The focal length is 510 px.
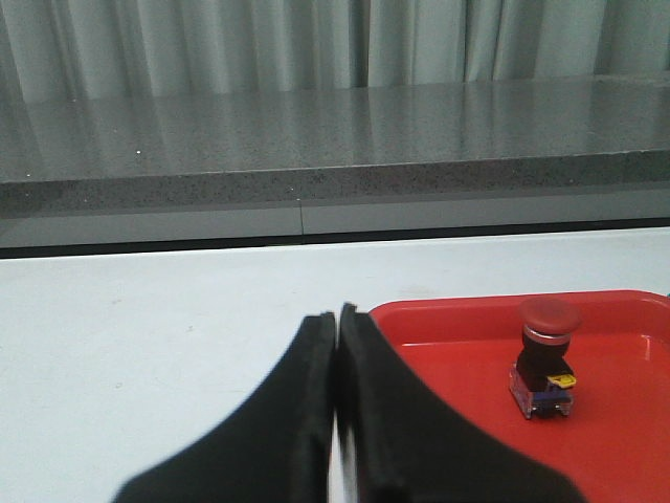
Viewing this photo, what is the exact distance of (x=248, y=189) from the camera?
0.604m

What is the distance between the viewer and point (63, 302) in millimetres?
526

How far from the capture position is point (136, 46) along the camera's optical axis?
1.104 metres

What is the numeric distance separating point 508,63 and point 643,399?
0.912 m

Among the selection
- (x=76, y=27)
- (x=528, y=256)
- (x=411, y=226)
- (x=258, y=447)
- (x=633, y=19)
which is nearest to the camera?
(x=258, y=447)

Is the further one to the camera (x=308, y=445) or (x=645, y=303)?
(x=645, y=303)

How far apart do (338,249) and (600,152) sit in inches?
12.59

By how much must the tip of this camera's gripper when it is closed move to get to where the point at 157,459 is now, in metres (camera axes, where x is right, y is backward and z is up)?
(-0.116, -0.225, -0.117)

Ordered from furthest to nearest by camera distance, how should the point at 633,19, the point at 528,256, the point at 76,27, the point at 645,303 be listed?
the point at 633,19 → the point at 76,27 → the point at 528,256 → the point at 645,303

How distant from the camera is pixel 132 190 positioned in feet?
1.970

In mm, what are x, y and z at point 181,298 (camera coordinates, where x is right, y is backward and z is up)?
(-156, -525, -69)

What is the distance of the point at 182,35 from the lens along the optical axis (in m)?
1.116

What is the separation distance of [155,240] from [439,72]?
0.745 metres

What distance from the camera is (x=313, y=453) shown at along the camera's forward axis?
0.060 meters

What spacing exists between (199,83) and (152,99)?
0.372 ft

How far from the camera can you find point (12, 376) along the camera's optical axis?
423mm

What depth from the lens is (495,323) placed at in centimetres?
43.6

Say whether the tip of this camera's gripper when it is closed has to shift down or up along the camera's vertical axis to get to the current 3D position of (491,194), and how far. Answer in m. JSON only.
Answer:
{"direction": "up", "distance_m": 0.075}

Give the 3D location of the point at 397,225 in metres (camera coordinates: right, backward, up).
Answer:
(0.075, -0.629, 0.005)

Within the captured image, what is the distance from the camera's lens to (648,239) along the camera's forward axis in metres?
0.609

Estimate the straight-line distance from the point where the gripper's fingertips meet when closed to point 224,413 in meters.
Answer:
0.290

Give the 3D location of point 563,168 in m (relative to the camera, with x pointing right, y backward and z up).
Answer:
(0.262, -0.597, 0.071)

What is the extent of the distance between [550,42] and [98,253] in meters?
1.020

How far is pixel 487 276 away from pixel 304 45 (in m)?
0.752

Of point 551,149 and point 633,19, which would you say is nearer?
point 551,149

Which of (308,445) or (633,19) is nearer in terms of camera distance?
(308,445)

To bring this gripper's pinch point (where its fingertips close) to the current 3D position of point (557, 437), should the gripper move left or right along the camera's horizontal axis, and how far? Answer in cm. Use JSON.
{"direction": "right", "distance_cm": 14.5}
